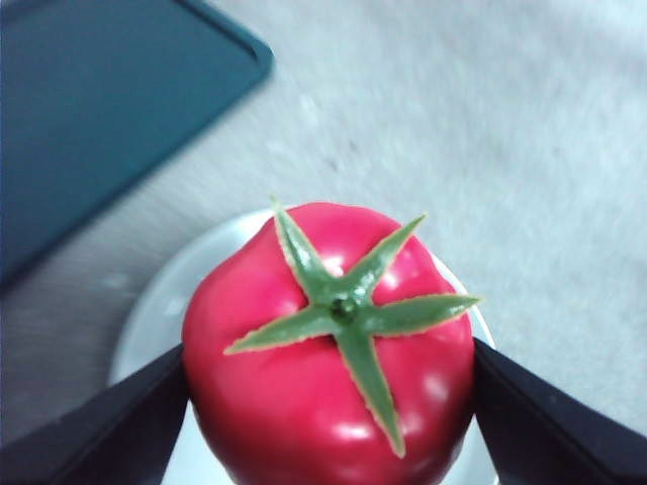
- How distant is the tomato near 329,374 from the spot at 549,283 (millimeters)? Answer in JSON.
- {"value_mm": 241}
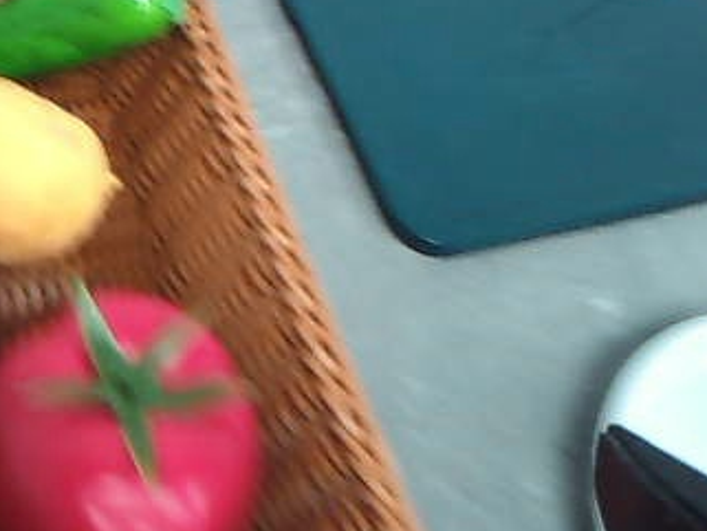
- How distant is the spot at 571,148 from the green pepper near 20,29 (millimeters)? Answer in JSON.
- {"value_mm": 242}
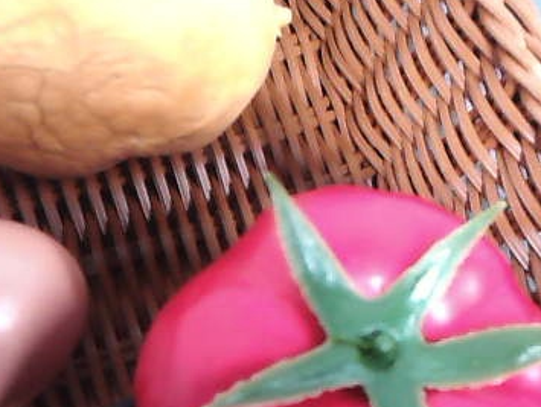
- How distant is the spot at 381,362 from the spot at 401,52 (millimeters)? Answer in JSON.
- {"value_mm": 101}
